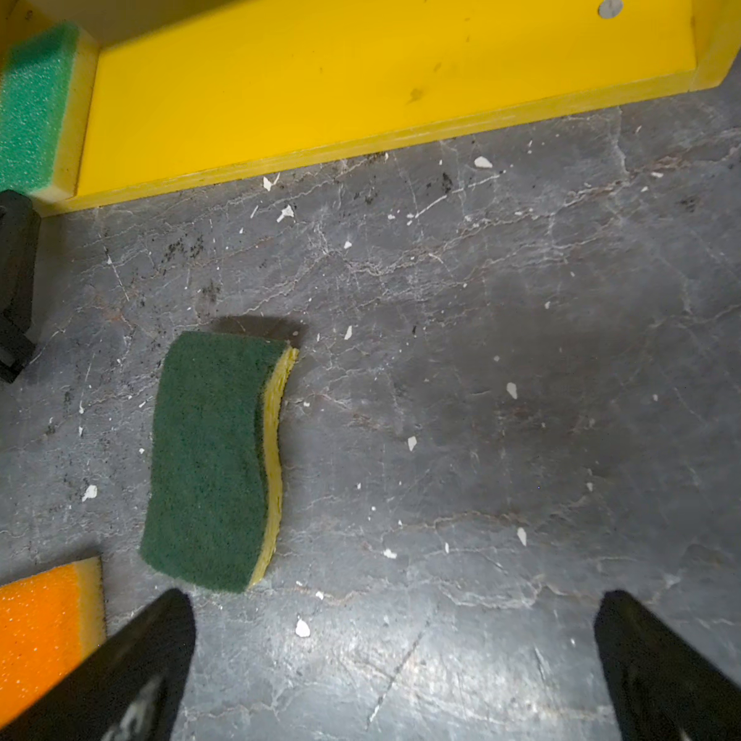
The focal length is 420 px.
### For the orange sponge near (16, 636) to come late in a sideways sweep across the picture, which side should the sweep start on, right or left?
right

### Which has less clearance from the photo's bottom edge, the bright green sponge near (46, 86) or the dark-green sponge near (214, 510)?
the dark-green sponge

### I want to add a text label beside the orange sponge near (16, 636) on its side away from the gripper. Should it go to the right or left of the orange sponge near (16, 636)?
left

### If the dark-green sponge near (214, 510) should be pushed toward the bright green sponge near (46, 86), do the fingers go on its right or left side in the camera image?
right

### Should I tell a person facing the camera to turn to their right from the dark-green sponge near (214, 510) to find the bright green sponge near (46, 86)?
yes

